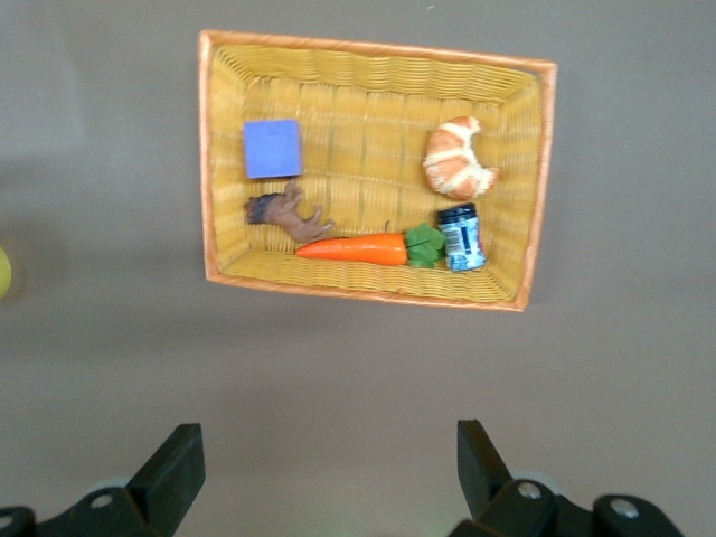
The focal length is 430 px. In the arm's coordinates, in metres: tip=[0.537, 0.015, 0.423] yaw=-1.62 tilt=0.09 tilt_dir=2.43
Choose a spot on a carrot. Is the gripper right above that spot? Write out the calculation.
Carrot: pixel (352, 250)
Where the gripper would land: (367, 258)
Gap right in the image ≈ -0.018 m
Gap up in the image ≈ 0.012 m
Image right, in the arm's axes = (cos(yaw), sin(yaw)) = (cos(-1.62), sin(-1.62)) = (-0.049, -0.999)
Image up, in the arm's axes = (-sin(yaw), cos(yaw)) = (0.999, -0.049)
Move = gap right × image right + gap up × image up = -0.018 × (-0.049, -0.999) + 0.012 × (0.999, -0.049) = (0.013, 0.017) m
Goal = tip + move = (0.537, 0.015) + (0.013, 0.017) = (0.550, 0.032) m
Distance to move = √(0.013² + 0.017²) = 0.021 m
Lined up (within 0.02 m)? 0.021 ≥ 0.02, so no
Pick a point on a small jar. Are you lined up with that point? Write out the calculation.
Small jar: pixel (461, 237)
Where the gripper would land: (367, 258)
Gap right in the image ≈ 0.114 m
Gap up in the image ≈ 0.029 m
Image right, in the arm's axes = (cos(yaw), sin(yaw)) = (cos(-1.62), sin(-1.62)) = (-0.049, -0.999)
Image up, in the arm's axes = (-sin(yaw), cos(yaw)) = (0.999, -0.049)
Move = gap right × image right + gap up × image up = 0.114 × (-0.049, -0.999) + 0.029 × (0.999, -0.049) = (0.023, -0.115) m
Goal = tip + move = (0.537, 0.015) + (0.023, -0.115) = (0.560, -0.100) m
Distance to move = √(0.023² + (-0.115)²) = 0.117 m
Lined up (within 0.02 m)? 0.117 ≥ 0.02, so no
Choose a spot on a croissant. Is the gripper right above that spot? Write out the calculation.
Croissant: pixel (459, 160)
Where the gripper would land: (367, 258)
Gap right in the image ≈ 0.108 m
Gap up in the image ≈ 0.119 m
Image right, in the arm's axes = (cos(yaw), sin(yaw)) = (cos(-1.62), sin(-1.62)) = (-0.049, -0.999)
Image up, in the arm's axes = (-sin(yaw), cos(yaw)) = (0.999, -0.049)
Move = gap right × image right + gap up × image up = 0.108 × (-0.049, -0.999) + 0.119 × (0.999, -0.049) = (0.114, -0.114) m
Goal = tip + move = (0.537, 0.015) + (0.114, -0.114) = (0.651, -0.099) m
Distance to move = √(0.114² + (-0.114)²) = 0.161 m
Lined up (within 0.02 m)? 0.161 ≥ 0.02, so no
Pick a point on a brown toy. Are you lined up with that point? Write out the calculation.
Brown toy: pixel (285, 214)
Where the gripper would land: (367, 258)
Gap right in the image ≈ -0.100 m
Gap up in the image ≈ 0.057 m
Image right, in the arm's axes = (cos(yaw), sin(yaw)) = (cos(-1.62), sin(-1.62)) = (-0.049, -0.999)
Image up, in the arm's axes = (-sin(yaw), cos(yaw)) = (0.999, -0.049)
Move = gap right × image right + gap up × image up = -0.100 × (-0.049, -0.999) + 0.057 × (0.999, -0.049) = (0.062, 0.097) m
Goal = tip + move = (0.537, 0.015) + (0.062, 0.097) = (0.599, 0.112) m
Distance to move = √(0.062² + 0.097²) = 0.115 m
Lined up (within 0.02 m)? 0.115 ≥ 0.02, so no
